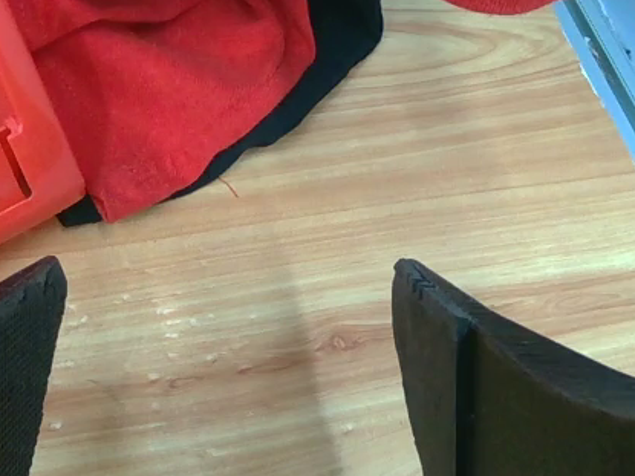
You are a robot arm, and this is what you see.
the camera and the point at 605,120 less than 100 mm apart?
no
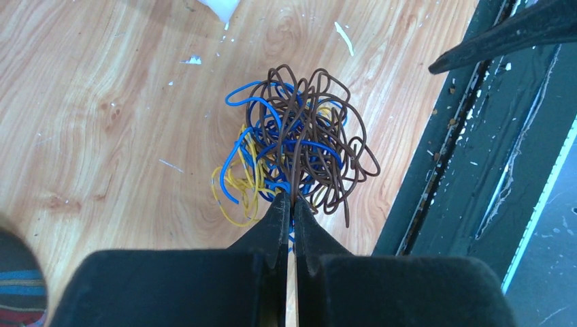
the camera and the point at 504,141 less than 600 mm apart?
yes
